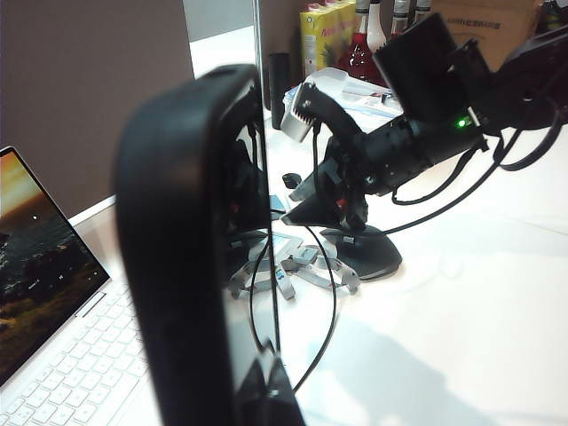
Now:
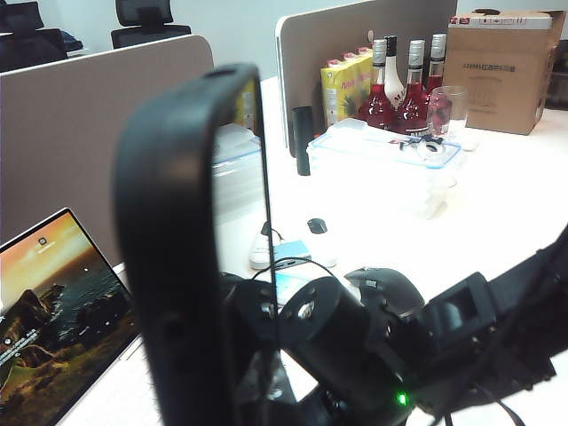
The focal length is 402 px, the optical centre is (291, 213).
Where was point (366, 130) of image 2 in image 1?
[346, 81]
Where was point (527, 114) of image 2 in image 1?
hidden
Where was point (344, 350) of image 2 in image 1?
moved
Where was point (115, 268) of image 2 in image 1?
[71, 220]
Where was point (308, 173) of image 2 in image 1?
[283, 126]
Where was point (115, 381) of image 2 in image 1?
[71, 338]
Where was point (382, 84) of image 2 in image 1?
[364, 34]
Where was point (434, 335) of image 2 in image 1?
moved
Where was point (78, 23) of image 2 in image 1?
out of view
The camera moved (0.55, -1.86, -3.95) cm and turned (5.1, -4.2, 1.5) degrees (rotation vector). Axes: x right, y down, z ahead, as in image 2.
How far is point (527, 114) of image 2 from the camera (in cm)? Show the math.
Same point in image 1: hidden, so can't triangulate
Depth ≈ 106.4 cm
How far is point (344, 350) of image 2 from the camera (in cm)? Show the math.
Same point in image 1: it moved, so can't triangulate
Depth ≈ 25.9 cm
